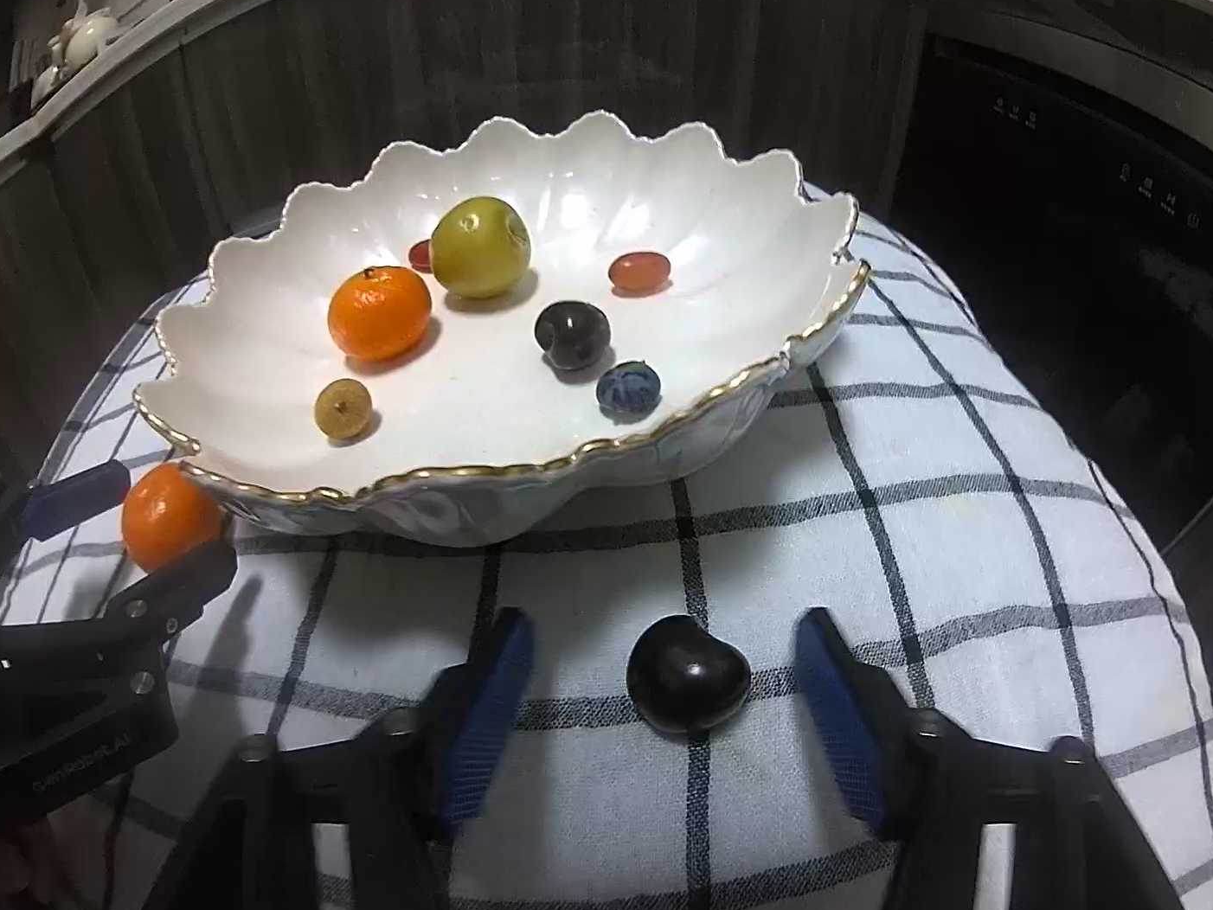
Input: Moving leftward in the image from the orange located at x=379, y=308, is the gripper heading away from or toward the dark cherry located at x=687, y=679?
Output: away from
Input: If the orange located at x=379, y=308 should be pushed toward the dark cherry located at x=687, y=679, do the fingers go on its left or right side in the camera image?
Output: left
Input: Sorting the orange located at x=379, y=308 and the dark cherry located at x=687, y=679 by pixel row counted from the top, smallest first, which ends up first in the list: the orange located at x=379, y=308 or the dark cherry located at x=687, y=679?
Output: the orange
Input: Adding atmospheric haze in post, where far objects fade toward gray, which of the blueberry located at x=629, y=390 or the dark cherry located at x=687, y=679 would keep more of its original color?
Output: the dark cherry
